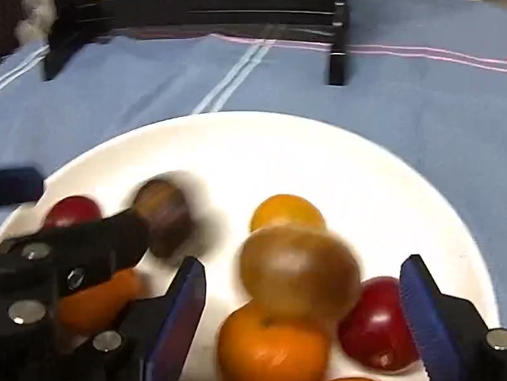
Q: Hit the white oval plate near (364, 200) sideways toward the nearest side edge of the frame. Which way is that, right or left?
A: right
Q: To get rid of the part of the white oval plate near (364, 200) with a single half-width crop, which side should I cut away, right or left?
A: right
